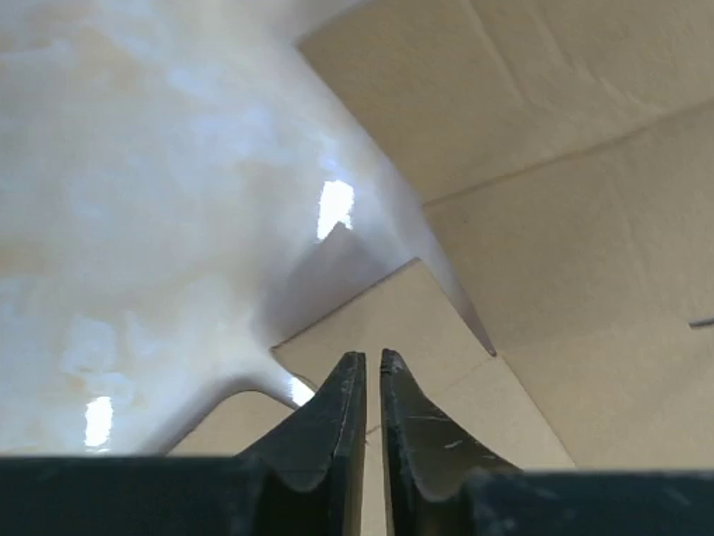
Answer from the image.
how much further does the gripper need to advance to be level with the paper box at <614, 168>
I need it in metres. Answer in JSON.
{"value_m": 0.060}

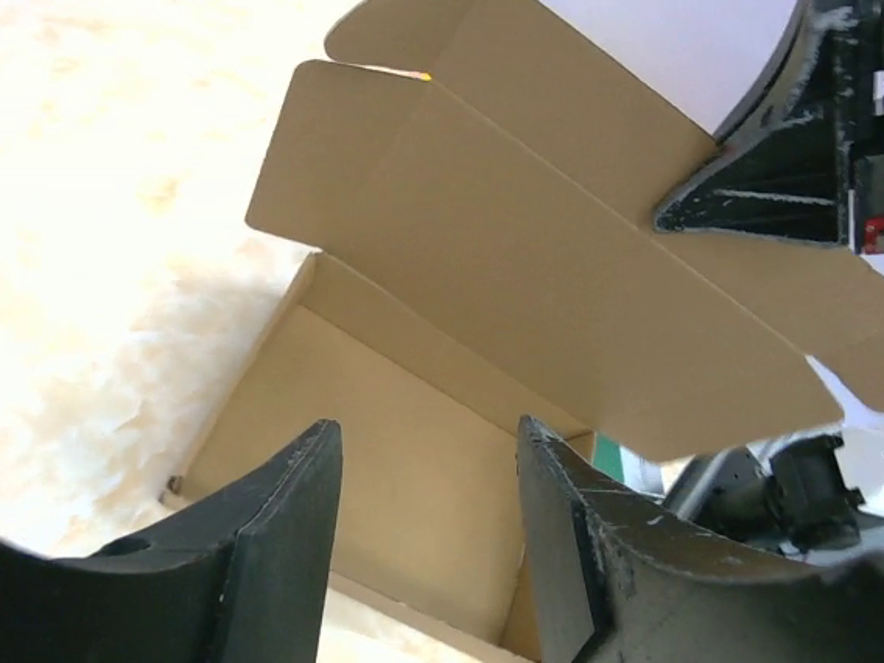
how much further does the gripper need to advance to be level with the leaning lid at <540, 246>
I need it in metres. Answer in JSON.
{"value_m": 0.175}

